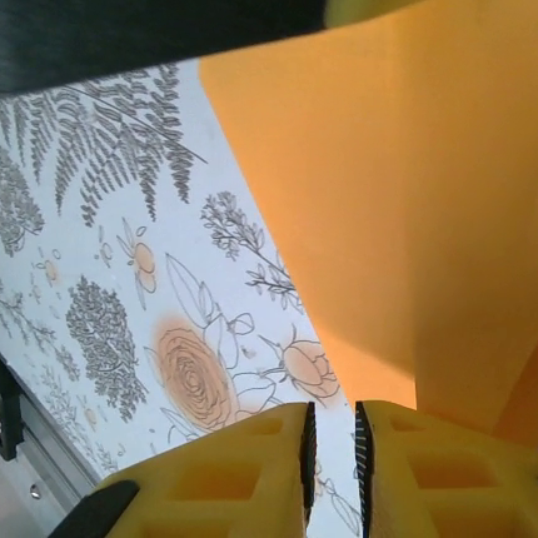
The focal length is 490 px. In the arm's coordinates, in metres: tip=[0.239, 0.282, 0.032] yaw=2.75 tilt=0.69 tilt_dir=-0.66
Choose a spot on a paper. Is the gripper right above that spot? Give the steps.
Paper: pixel (452, 188)
Going straight down, the gripper lands at: (391, 378)
Gap right in the picture ≈ 0.013 m
Gap up in the picture ≈ 0.044 m
Picture right, in the arm's axes = (cos(yaw), sin(yaw)) = (cos(2.75), sin(2.75)) = (-0.924, 0.382)
Picture up, in the arm's axes = (-sin(yaw), cos(yaw)) = (-0.382, -0.924)
Move = gap right × picture right + gap up × picture up = 0.013 × (-0.924, 0.382) + 0.044 × (-0.382, -0.924) = (-0.029, -0.036) m
Goal = tip + move = (0.239, 0.282) + (-0.029, -0.036) = (0.210, 0.246) m
Length of the move = √((-0.029)² + (-0.036)²) = 0.046 m
Lined up (within 0.02 m)? 0.046 ≥ 0.02, so no
